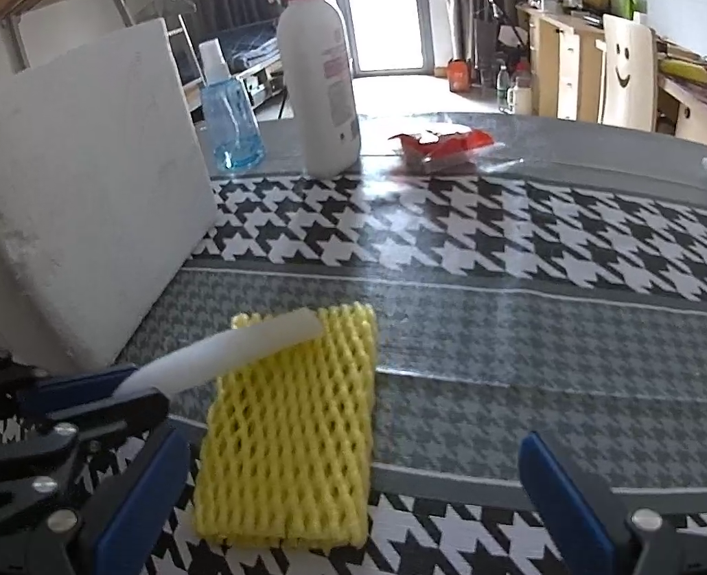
Are the camera and the spot at (201, 476) separated by more than 6 centimetres? Return JSON. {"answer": true}
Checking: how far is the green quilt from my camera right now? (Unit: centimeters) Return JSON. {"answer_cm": null}
Find the red snack packet. Give the pixel, then the depth in centimeters. Return JSON. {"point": [442, 145], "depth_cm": 30.2}
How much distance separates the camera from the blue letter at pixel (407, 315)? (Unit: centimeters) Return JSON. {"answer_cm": null}
Where in the image can you see the blue spray bottle? Return JSON. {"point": [229, 114]}
Please report the distance between the lens and the strip at pixel (243, 347). (Unit: centimeters) Return JSON. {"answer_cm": 16.7}
